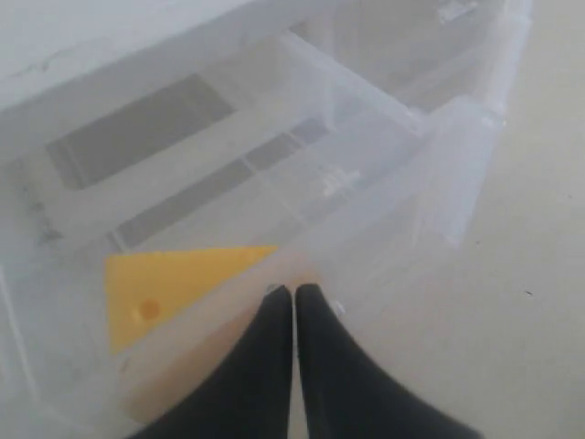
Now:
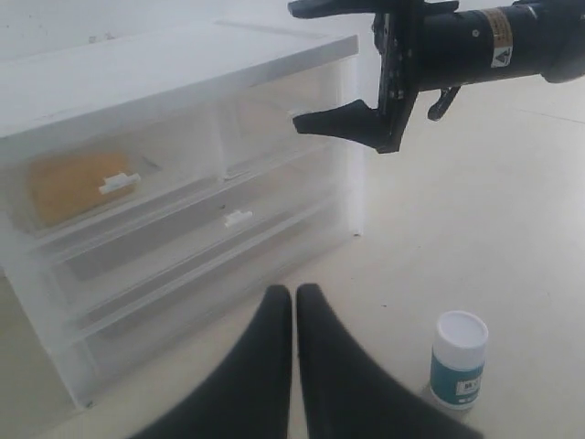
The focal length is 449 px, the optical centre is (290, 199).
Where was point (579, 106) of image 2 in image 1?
out of view
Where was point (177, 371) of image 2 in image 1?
hidden
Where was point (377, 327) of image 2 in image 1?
[527, 332]
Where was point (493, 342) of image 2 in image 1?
out of view
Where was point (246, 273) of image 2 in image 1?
[339, 237]
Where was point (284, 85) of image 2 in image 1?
out of view
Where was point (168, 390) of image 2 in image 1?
hidden
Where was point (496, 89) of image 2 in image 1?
out of view
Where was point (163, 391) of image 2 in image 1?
hidden
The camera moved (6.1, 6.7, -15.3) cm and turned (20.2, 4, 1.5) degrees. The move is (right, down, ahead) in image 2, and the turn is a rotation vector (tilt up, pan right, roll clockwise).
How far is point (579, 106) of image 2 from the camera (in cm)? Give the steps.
Match in image 1: out of view, so can't triangulate
Depth by eye ≈ 81.4 cm
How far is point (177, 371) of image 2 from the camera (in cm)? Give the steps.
Match in image 1: hidden, so can't triangulate
Depth by eye ≈ 39.2 cm
